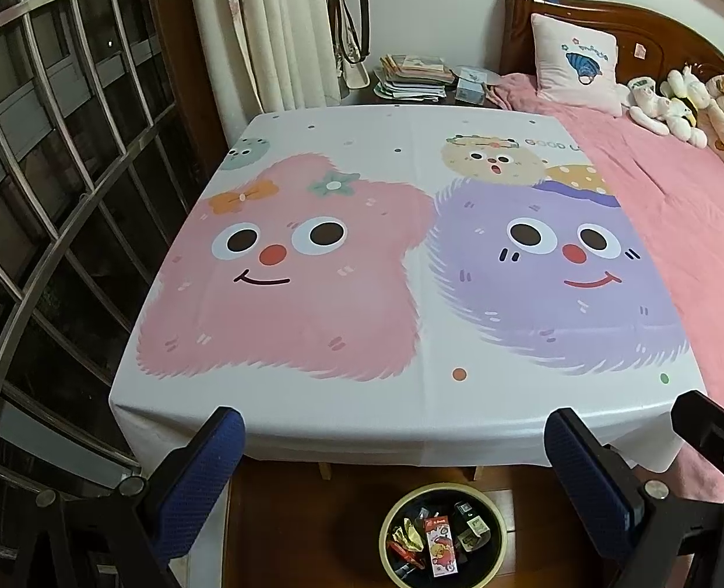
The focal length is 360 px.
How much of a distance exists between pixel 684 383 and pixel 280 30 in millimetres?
918

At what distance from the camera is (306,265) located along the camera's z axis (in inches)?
15.69

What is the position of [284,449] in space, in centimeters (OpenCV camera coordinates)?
(-7.6, 14.7, 31.4)

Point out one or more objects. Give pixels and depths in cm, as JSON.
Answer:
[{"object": "wooden floor", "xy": [305, 557], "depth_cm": 70.7}, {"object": "table", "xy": [334, 440], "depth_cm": 28.6}, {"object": "cartoon-monster tablecloth", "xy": [392, 266], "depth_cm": 38.7}, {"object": "round bin", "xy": [500, 557], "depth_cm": 48.7}]

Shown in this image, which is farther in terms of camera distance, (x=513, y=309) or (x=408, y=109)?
(x=408, y=109)

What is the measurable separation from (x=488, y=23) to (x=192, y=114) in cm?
118.6

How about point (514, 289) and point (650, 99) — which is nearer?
point (514, 289)

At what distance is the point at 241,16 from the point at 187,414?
722 millimetres

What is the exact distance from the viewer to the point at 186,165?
77.7 cm

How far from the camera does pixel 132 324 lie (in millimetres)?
596

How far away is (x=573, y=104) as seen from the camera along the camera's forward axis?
0.977 metres

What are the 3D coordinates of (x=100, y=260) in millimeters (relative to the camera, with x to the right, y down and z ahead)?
(-467, -65, 513)

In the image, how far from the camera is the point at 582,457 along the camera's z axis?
0.244ft

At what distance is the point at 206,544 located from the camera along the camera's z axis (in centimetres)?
60.9

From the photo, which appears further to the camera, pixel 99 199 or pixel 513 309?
pixel 99 199

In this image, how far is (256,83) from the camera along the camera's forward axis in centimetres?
66.3

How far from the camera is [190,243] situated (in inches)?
17.61

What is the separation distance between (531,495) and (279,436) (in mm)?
789
